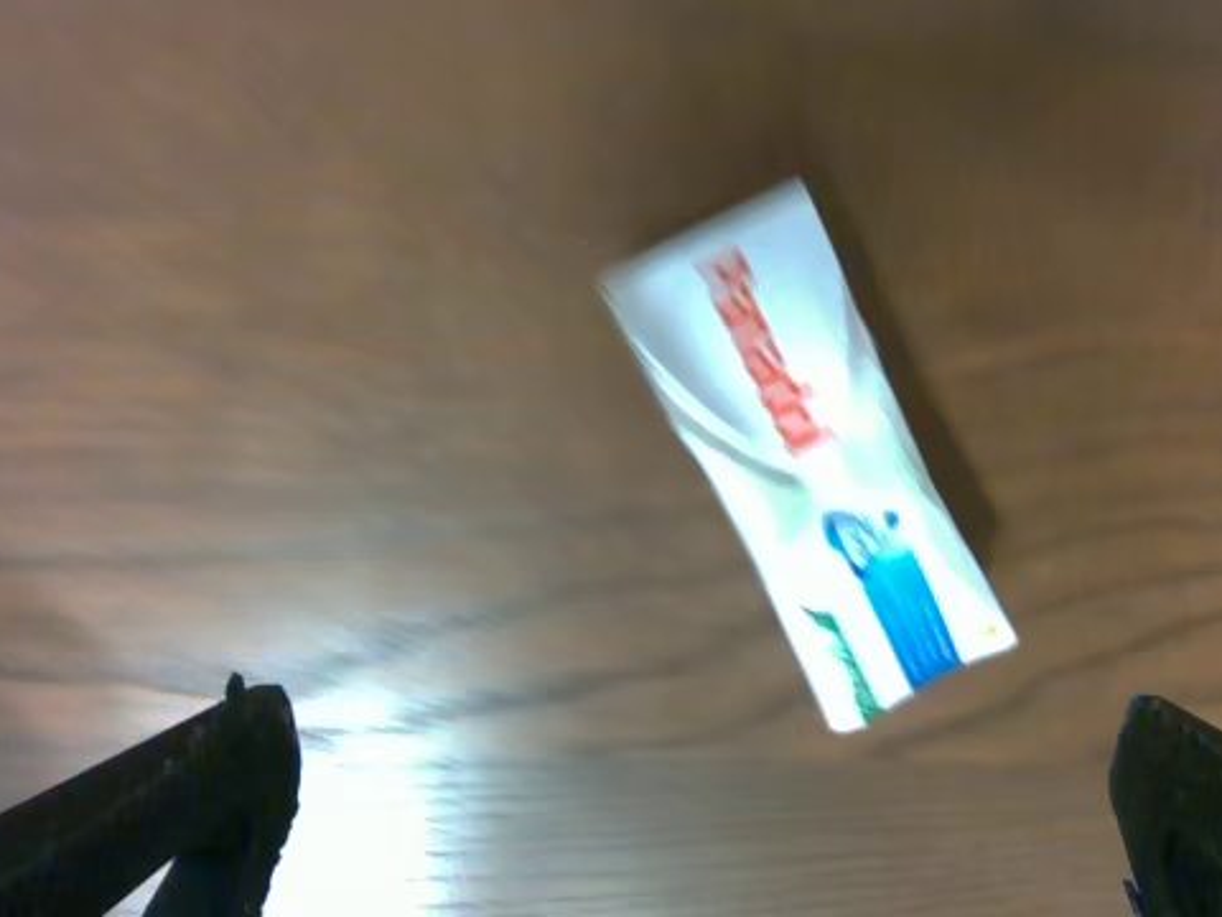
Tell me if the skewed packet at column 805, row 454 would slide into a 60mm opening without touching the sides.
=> Yes
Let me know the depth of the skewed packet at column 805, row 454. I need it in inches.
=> The depth is 7.4in.
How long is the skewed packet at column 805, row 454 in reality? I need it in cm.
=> It comes to about 11.9cm.
